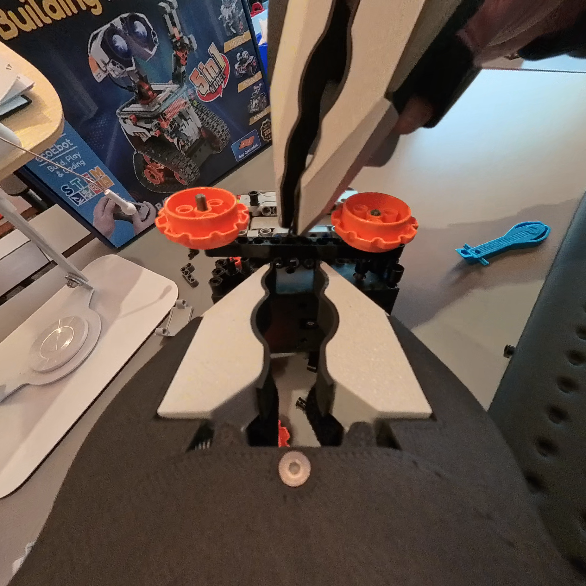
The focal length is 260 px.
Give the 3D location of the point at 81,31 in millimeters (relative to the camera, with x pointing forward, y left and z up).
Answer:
(240, 197, 245)

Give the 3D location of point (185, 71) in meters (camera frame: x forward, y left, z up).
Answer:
(0.304, 0.127, 0.266)

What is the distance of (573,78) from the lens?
365 millimetres

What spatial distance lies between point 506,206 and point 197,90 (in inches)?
15.26

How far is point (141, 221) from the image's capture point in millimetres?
353

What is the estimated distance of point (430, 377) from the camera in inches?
2.80

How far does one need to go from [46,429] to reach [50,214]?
399mm

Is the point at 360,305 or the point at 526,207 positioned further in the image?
the point at 526,207

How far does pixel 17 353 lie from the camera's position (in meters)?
0.282

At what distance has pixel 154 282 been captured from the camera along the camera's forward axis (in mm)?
303

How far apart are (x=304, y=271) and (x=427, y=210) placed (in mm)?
220

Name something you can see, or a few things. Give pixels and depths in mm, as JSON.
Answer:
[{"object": "toy-brick model", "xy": [288, 247], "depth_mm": 133}, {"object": "blue kit box", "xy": [141, 103], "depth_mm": 292}, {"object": "dark perforated seat", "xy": [568, 349], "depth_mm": 167}]

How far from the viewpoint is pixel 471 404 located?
0.064m

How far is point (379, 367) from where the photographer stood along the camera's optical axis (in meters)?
0.074

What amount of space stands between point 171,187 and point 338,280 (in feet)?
1.113

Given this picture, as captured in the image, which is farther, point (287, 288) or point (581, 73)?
point (581, 73)

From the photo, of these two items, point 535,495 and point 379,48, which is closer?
point 379,48

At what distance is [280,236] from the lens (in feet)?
0.462
